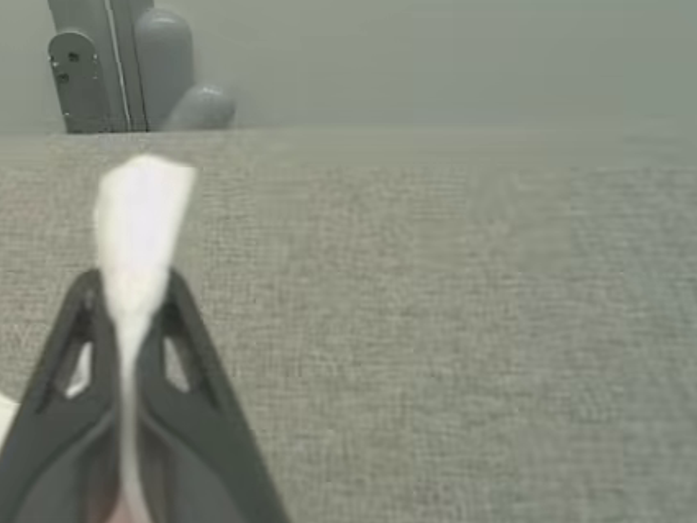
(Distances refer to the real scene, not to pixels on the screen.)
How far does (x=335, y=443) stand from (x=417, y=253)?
0.232 ft

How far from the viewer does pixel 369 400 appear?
20.8 cm

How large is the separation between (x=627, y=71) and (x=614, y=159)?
0.319m

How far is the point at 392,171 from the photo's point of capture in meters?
0.277

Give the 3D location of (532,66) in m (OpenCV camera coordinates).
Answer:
(0.114, -0.127, 0.576)

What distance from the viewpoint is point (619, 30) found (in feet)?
1.846

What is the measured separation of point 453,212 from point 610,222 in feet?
0.141

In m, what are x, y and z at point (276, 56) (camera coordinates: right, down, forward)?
(-0.047, -0.137, 0.550)

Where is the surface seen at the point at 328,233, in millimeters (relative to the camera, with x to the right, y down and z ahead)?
(-6, -8, 252)

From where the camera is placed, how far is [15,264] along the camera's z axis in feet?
0.751

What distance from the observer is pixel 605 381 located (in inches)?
8.75

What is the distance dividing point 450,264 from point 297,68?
34.4 centimetres

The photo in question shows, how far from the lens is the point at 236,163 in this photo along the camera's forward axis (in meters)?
0.275

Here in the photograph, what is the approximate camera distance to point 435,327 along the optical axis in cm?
22.9

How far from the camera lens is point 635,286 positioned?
0.247 m

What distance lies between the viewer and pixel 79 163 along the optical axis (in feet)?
0.885
